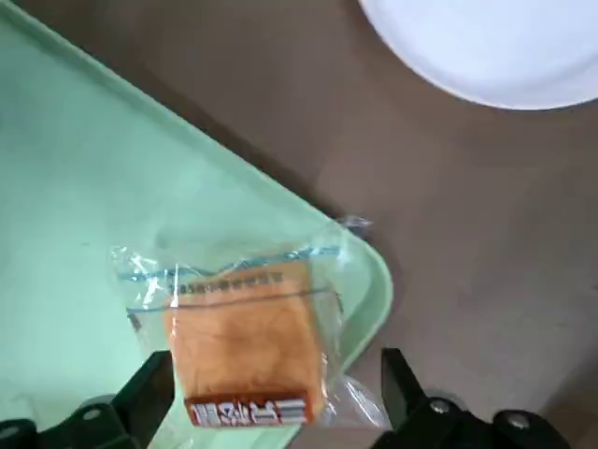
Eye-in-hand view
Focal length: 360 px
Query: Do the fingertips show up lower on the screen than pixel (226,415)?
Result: No.
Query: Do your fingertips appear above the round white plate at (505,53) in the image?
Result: No.
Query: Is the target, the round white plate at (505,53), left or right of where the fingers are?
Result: Going by the photo, right.
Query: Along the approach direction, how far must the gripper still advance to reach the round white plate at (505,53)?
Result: It's 1.7 in.
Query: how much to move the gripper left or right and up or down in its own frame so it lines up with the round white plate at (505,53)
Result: Shift 4.4 in right and 5.4 in up.
